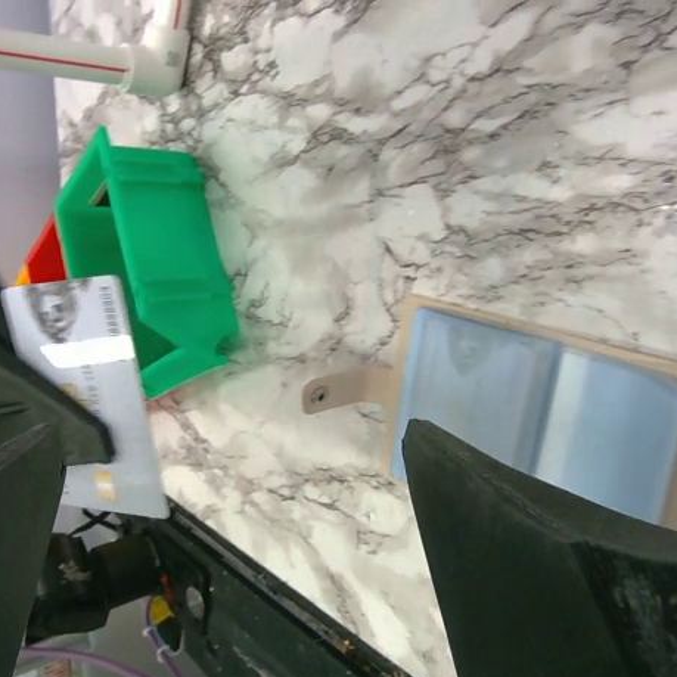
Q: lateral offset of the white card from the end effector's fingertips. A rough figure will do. left: 2 in
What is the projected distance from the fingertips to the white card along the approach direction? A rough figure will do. 2 in
